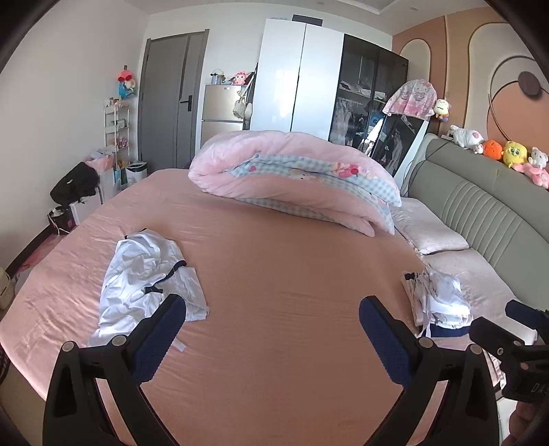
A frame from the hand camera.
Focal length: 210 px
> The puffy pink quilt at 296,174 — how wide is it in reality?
0.345 meters.
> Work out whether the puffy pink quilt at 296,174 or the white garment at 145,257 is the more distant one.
The puffy pink quilt.
